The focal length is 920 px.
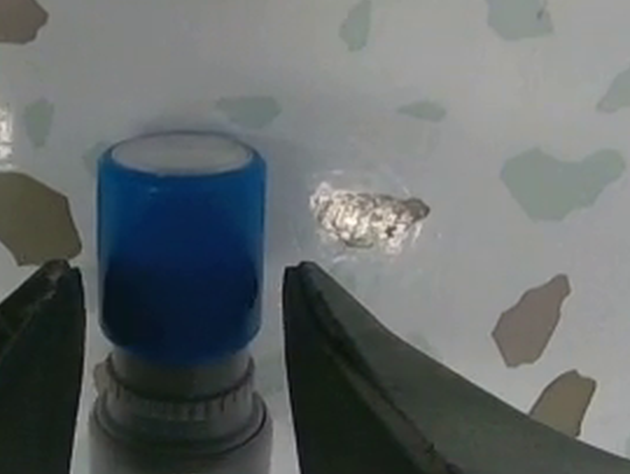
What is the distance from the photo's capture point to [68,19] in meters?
0.146

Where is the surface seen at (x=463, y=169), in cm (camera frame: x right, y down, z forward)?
(2.6, -1.2, 17.0)

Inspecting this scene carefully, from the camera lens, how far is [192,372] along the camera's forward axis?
0.152 m

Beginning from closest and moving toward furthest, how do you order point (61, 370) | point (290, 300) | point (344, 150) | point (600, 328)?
1. point (61, 370)
2. point (290, 300)
3. point (344, 150)
4. point (600, 328)

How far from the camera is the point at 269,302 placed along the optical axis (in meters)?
0.175

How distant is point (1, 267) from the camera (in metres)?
0.164

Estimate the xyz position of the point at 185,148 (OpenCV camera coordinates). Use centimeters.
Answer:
(-2.2, -1.5, 15.1)

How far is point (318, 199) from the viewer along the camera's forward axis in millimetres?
168

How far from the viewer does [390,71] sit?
0.524ft

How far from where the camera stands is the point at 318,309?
12.2 cm

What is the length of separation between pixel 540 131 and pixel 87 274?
0.281 feet

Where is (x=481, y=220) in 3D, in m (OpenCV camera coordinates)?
(0.030, -0.003, 0.175)

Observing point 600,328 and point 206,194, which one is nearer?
point 206,194

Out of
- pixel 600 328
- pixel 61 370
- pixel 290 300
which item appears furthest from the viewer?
pixel 600 328

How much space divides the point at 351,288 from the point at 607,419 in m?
0.063

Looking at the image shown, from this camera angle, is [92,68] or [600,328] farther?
[600,328]

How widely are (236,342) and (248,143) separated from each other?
35 millimetres

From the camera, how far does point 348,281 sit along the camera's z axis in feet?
0.578

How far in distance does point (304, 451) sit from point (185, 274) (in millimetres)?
34

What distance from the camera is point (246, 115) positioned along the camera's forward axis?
0.521 ft

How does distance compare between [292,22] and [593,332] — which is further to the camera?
[593,332]

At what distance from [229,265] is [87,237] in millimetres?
32

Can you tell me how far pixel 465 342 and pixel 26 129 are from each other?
0.306 ft
